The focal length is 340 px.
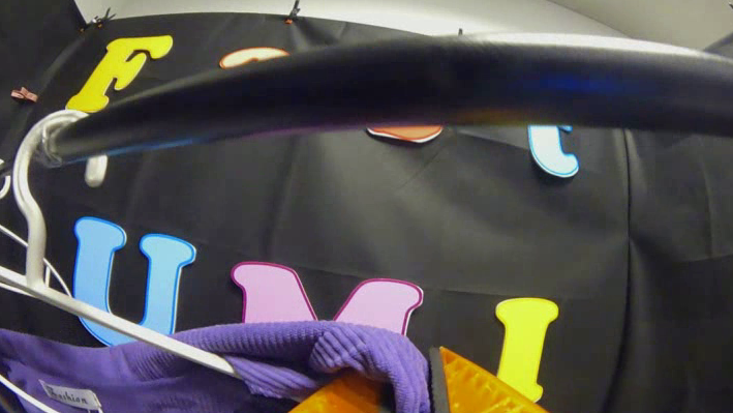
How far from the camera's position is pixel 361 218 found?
588 mm

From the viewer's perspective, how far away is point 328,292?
540 mm

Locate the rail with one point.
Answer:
(470, 80)

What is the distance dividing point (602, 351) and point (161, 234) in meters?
0.946

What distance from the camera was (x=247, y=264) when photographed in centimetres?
53.9

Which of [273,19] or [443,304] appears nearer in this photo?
[443,304]

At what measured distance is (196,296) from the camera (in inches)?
19.96

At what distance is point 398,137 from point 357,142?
86 mm

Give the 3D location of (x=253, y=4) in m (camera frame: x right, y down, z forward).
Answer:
(-0.606, -1.119, 1.293)

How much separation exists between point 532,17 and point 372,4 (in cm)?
92.7

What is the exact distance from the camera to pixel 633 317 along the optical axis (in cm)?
54.4

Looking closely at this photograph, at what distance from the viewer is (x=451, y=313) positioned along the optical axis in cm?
54.5

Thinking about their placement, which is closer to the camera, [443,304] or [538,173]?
[443,304]

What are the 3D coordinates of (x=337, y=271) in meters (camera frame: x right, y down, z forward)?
(-0.051, 0.126, 0.552)

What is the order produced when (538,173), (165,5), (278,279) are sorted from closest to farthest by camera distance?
(278,279)
(538,173)
(165,5)

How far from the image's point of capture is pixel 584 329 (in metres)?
0.546

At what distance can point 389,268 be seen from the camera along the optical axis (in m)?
0.563

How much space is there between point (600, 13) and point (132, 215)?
2645 millimetres
